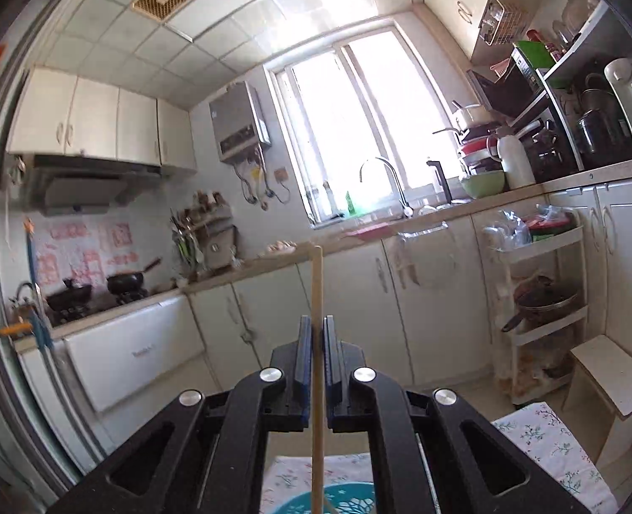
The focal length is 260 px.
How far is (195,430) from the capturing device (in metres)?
0.06

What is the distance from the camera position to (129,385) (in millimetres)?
808

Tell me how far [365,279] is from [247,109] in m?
1.35

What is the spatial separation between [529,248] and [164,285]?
82.22 inches

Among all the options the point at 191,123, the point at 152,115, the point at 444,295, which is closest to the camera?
the point at 444,295

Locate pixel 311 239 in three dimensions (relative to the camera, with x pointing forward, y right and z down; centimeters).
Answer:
(165.5, -3.1, -11.4)

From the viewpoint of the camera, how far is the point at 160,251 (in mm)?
1803

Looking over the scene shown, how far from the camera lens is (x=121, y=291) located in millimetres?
1169

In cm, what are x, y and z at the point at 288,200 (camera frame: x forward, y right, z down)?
(166.2, -18.3, -37.0)

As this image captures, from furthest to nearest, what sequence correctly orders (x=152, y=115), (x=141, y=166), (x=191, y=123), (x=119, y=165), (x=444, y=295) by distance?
(x=191, y=123) → (x=152, y=115) → (x=141, y=166) → (x=119, y=165) → (x=444, y=295)

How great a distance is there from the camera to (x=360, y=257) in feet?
3.32

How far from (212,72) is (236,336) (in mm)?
1868

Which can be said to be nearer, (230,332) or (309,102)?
(230,332)

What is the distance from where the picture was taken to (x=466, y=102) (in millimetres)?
1224

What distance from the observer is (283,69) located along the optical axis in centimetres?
164.5

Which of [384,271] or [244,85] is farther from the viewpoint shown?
[244,85]

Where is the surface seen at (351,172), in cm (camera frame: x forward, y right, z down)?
(156.5, 22.6, -53.3)

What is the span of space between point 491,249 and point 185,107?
94.51 inches

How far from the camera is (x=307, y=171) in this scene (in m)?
1.64

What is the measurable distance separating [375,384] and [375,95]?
5.957 ft

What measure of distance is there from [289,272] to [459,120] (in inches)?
47.31

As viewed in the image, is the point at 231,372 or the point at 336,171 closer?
the point at 231,372

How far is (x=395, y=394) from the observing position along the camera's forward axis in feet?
0.23
